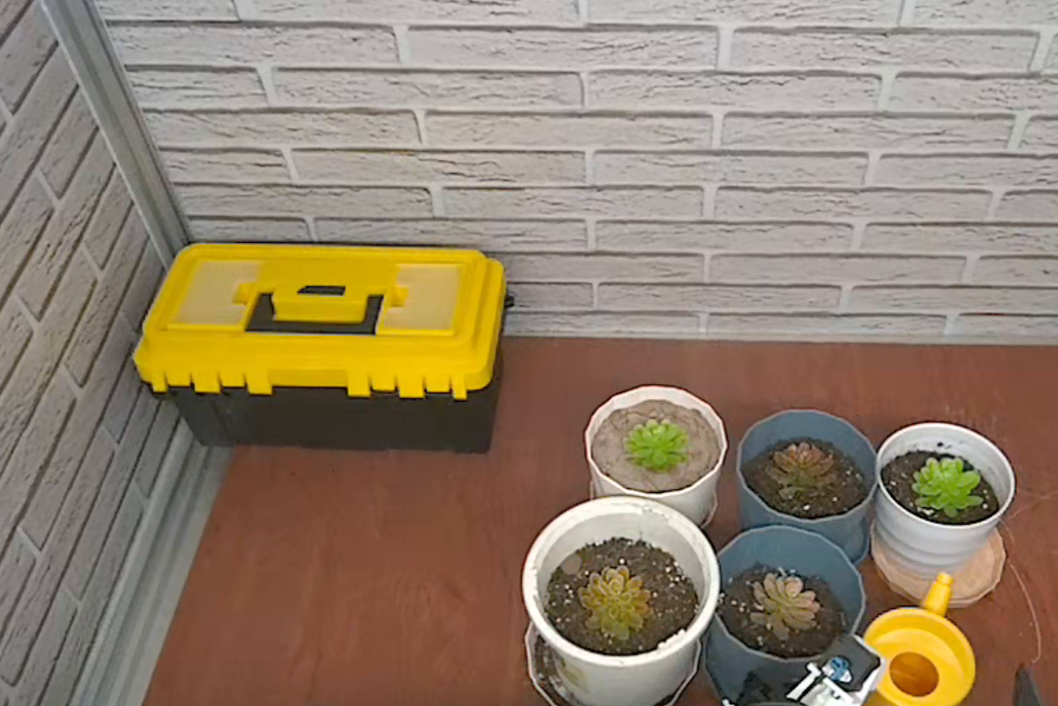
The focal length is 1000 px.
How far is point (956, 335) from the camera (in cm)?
126.5
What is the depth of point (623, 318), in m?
1.240
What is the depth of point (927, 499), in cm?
97.0
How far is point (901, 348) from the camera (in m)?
1.263
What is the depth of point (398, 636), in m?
0.976
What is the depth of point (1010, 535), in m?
1.062
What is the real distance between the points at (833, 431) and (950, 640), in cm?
24.0
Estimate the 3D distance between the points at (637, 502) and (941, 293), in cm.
52.8
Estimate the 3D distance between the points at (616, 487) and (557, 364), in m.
0.323
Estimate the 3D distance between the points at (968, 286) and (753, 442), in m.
0.398
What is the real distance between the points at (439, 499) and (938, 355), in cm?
61.8
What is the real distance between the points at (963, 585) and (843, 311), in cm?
38.6
